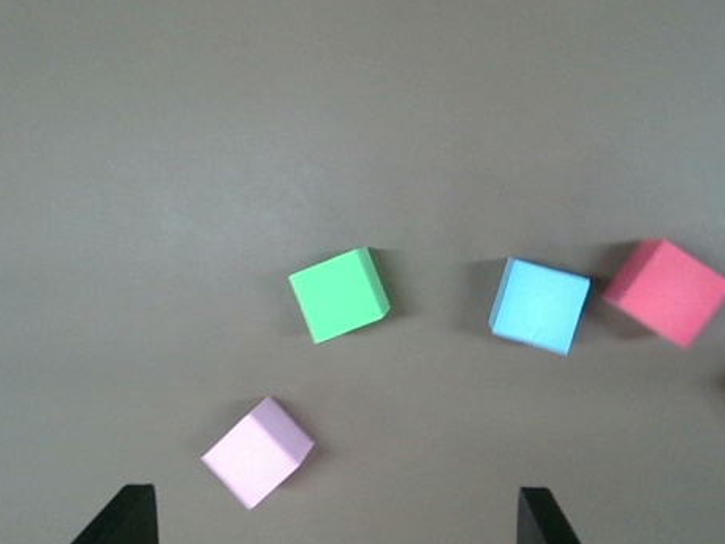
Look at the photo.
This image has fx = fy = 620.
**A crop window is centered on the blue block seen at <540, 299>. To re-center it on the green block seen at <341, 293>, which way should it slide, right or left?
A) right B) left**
B) left

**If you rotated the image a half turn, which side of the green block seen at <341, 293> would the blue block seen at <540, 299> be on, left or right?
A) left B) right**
A) left

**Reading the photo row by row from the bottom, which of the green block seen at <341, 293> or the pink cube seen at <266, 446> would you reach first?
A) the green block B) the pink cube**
B) the pink cube

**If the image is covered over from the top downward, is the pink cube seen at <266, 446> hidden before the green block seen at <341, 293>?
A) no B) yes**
A) no

